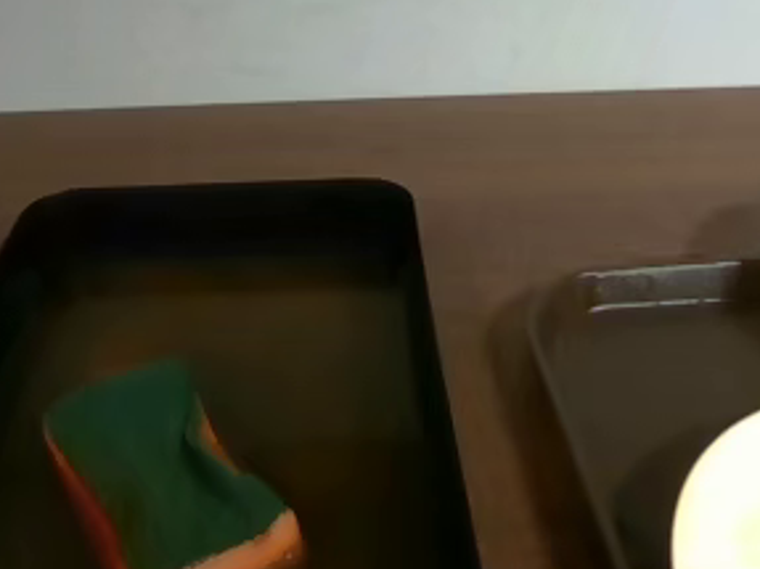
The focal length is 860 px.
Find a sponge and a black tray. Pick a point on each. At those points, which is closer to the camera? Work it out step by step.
Sponge: pixel (189, 527), depth ≈ 27.0 cm
Black tray: pixel (255, 279), depth ≈ 42.5 cm
Comparison: 27.0 < 42.5
Answer: sponge
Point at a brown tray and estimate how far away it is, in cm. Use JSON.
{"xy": [679, 345], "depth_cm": 38.3}
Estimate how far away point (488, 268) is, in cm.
43.9
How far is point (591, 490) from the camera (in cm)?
30.7
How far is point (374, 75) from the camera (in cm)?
62.2
